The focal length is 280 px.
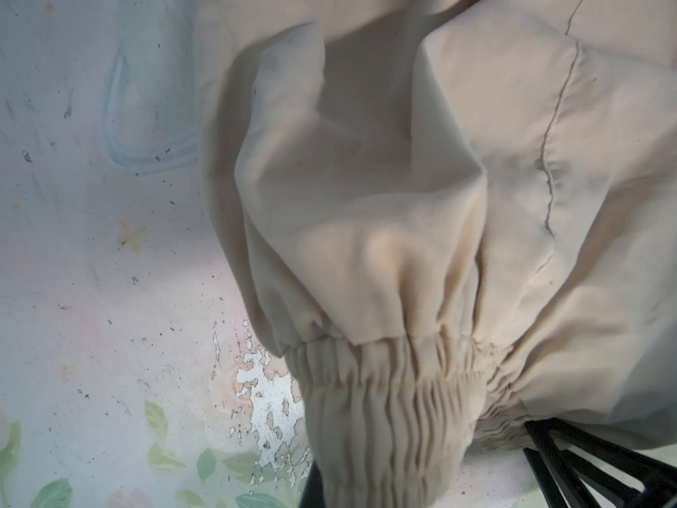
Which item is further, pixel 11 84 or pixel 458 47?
pixel 11 84

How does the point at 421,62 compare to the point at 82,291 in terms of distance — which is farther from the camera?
the point at 82,291

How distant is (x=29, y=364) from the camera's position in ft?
0.702

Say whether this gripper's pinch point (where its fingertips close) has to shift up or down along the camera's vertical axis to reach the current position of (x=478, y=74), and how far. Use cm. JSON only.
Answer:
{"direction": "up", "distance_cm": 15.0}

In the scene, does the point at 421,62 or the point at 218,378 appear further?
the point at 218,378

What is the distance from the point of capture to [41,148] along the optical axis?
0.664 ft

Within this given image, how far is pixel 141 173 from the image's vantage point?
0.205 m

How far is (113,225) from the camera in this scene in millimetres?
208

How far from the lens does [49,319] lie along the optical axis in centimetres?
21.2

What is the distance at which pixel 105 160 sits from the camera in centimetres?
20.4

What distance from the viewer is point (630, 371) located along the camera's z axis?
0.578ft

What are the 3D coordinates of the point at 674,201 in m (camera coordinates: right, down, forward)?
(0.201, -0.029, 0.175)

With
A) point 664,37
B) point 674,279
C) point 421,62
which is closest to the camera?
point 421,62

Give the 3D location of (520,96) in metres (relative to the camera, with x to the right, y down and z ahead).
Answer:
(0.103, -0.082, 0.169)

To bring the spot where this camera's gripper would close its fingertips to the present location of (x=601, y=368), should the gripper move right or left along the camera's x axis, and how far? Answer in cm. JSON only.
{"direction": "right", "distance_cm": 16.4}

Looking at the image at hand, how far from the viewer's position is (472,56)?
0.165 meters

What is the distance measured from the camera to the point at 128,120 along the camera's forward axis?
0.202 metres

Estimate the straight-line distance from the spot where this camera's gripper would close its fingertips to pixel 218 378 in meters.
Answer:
0.162

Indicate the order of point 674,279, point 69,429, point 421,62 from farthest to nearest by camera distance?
point 69,429 → point 674,279 → point 421,62

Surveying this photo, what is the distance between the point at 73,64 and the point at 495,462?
417mm

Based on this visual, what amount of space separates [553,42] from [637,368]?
19.1cm

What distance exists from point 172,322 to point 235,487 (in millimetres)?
140

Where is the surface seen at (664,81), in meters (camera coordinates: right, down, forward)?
(0.197, -0.097, 0.184)

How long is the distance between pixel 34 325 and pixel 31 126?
0.441ft

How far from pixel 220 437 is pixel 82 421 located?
0.364ft

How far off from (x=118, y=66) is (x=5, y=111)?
8.3 cm

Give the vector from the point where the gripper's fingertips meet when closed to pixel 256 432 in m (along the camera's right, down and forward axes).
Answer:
(-0.065, 0.077, 0.131)
